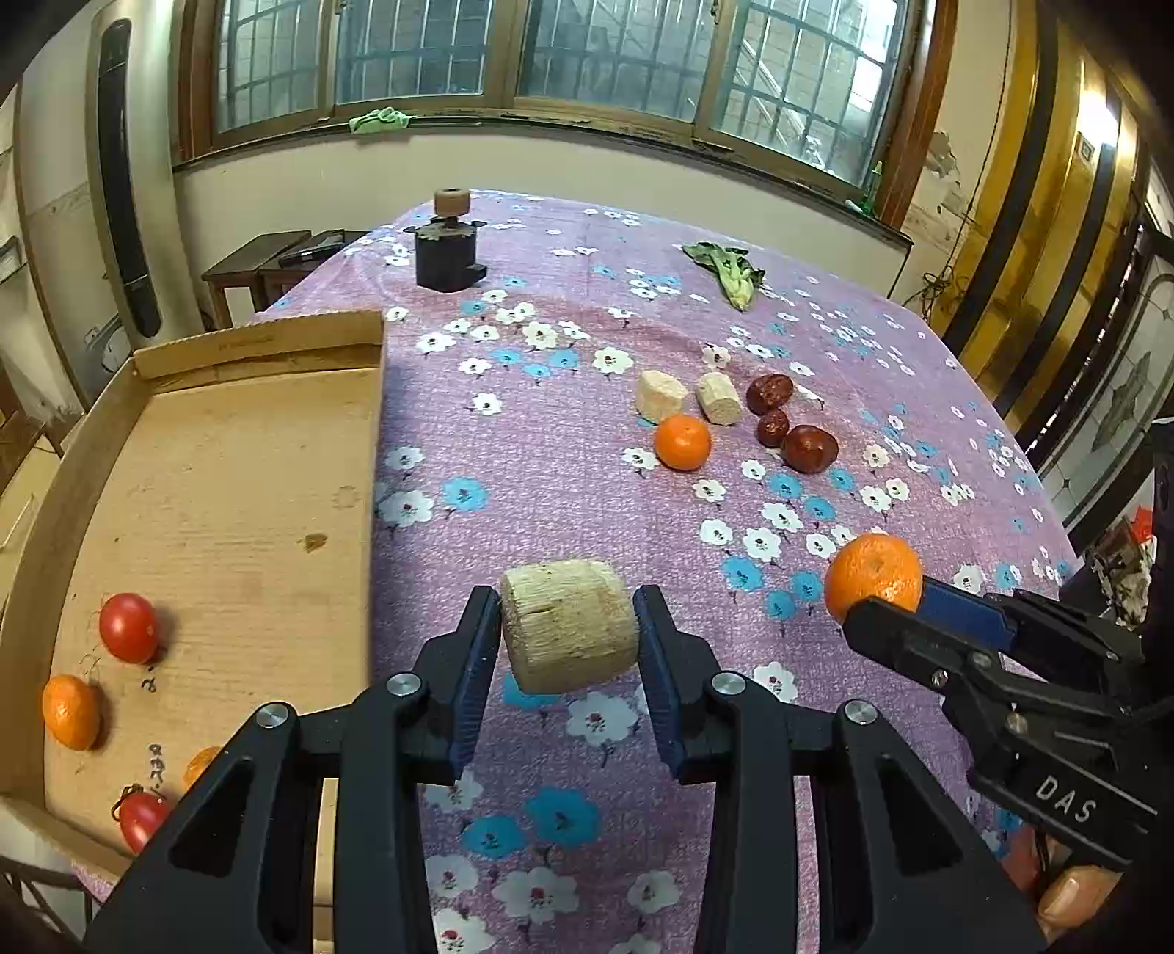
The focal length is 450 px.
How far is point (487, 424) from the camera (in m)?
0.26
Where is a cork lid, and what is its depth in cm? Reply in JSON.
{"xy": [451, 203], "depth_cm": 33.2}
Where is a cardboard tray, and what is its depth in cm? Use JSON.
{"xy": [221, 454], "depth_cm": 20.1}
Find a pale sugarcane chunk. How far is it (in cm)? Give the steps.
Pixel: (569, 624)
Edge pixels: (503, 636), (634, 614)
Apparent size = √((634 − 503)² + (636 − 614)²) = 133 px
True size ≈ 3.3 cm
Distance = focal length × true size / apparent size = 450 × 3.3 / 133 = 11.2 cm
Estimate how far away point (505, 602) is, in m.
0.11
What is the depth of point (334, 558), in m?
0.18
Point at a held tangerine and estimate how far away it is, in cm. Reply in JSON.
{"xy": [874, 580], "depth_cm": 11.8}
